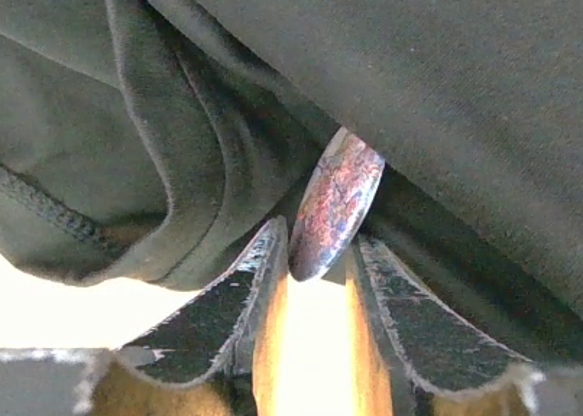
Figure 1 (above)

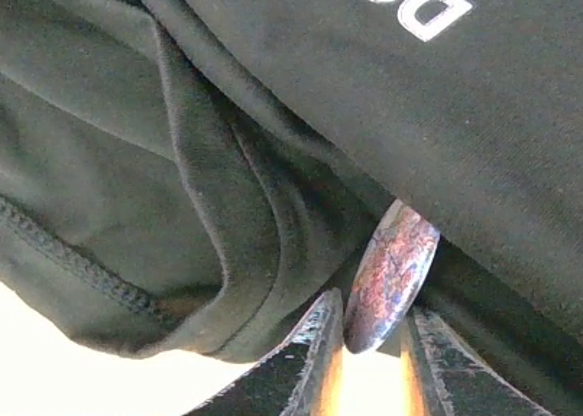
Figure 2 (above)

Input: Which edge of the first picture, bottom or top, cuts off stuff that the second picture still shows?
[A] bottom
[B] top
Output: [B] top
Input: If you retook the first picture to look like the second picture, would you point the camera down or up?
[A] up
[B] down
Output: [A] up
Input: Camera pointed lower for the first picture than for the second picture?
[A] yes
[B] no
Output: [A] yes
